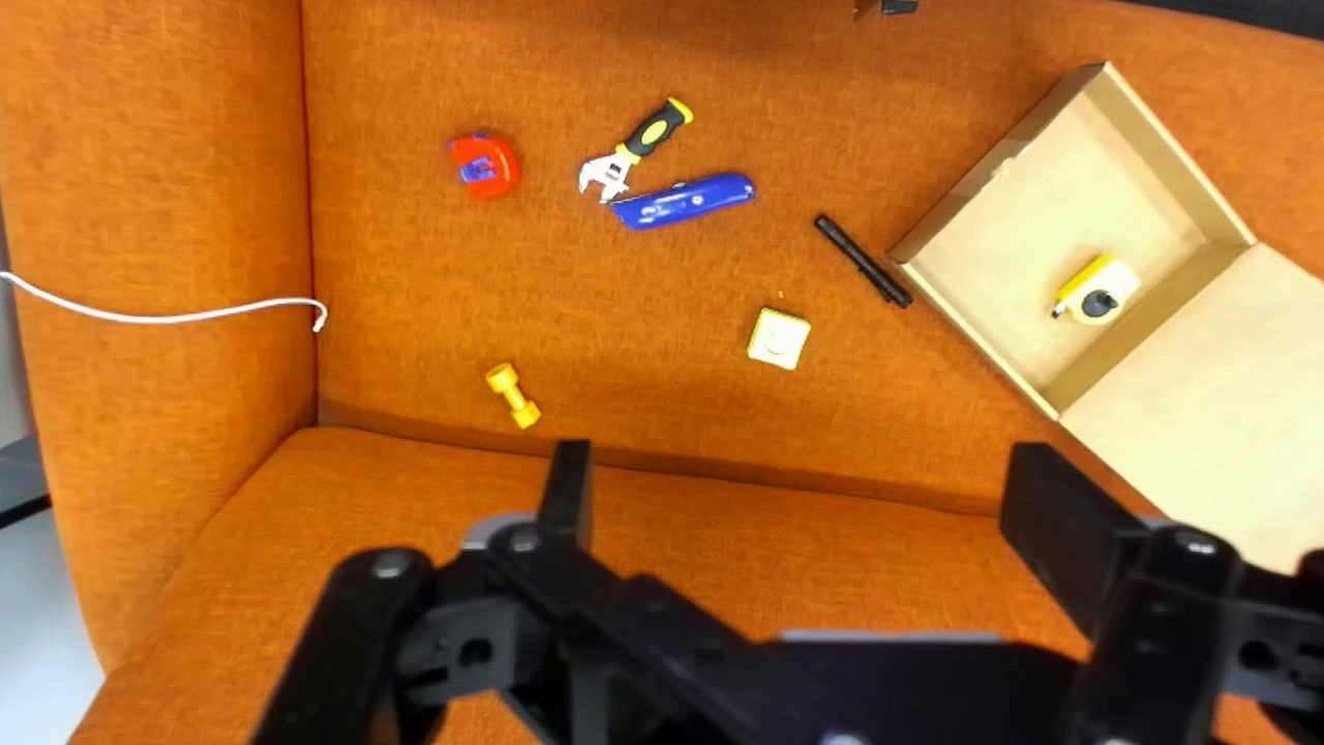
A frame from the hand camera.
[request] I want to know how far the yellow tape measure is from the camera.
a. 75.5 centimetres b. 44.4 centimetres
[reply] a. 75.5 centimetres
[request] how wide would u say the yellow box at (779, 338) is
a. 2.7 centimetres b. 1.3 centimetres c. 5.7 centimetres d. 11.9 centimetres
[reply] c. 5.7 centimetres
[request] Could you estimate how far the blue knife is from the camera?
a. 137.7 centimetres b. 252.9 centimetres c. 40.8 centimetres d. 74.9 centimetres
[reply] d. 74.9 centimetres
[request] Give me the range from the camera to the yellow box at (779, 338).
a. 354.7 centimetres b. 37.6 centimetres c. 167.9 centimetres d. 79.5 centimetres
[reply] d. 79.5 centimetres
